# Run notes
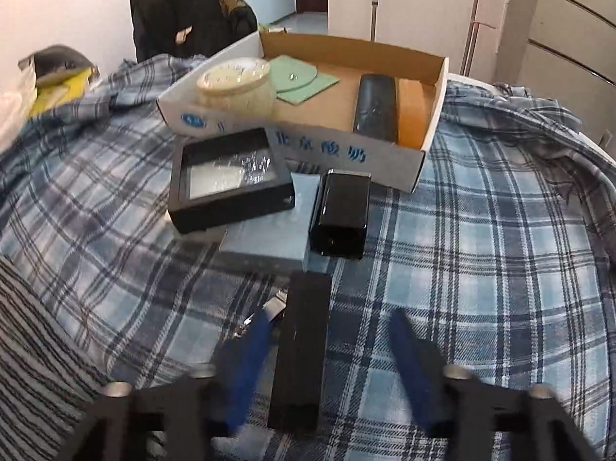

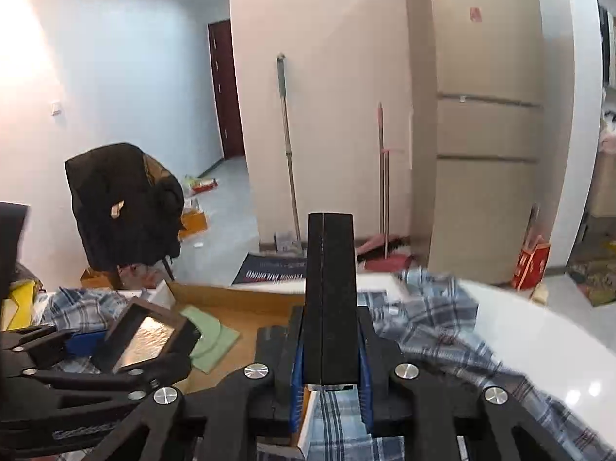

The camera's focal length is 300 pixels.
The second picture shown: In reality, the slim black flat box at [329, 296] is 19 mm wide.
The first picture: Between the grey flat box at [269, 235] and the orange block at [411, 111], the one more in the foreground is the grey flat box.
